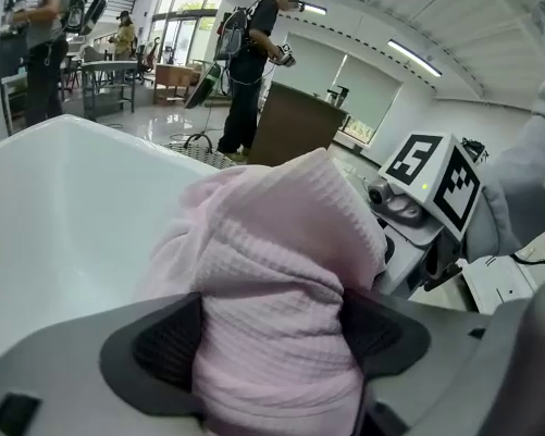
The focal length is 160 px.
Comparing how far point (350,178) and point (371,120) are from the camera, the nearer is point (350,178).
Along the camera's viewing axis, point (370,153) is four hundred forty centimetres out.
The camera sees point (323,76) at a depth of three hundred sixty centimetres.
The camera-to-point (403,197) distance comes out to thirteen centimetres.
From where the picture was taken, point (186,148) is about sixty-three centimetres away.
